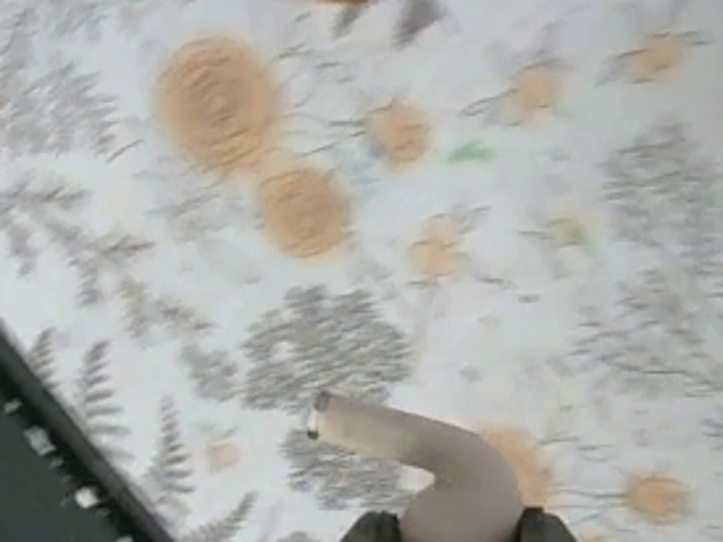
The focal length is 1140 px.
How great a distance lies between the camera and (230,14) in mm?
354

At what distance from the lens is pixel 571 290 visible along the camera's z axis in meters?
0.343

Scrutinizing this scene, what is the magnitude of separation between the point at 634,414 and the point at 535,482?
40 mm

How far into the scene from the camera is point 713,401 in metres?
0.339

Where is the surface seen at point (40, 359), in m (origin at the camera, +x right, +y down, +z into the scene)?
(-0.109, 0.031, 0.401)

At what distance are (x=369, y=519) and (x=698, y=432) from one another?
232 mm

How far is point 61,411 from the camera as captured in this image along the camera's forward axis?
410 millimetres

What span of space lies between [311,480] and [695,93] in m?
0.176

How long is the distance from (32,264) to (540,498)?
0.186 metres

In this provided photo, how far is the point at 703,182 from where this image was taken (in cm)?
32.5

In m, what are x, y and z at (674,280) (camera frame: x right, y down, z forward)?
(0.094, 0.003, 0.334)

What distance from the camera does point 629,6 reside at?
0.321 metres

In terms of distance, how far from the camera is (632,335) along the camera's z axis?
341 millimetres

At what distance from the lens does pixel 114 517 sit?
0.412 metres

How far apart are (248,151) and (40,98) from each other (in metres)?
0.070

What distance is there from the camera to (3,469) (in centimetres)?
41.7

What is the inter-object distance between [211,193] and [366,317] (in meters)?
0.062

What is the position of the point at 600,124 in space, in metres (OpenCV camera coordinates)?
(0.070, -0.042, 0.330)
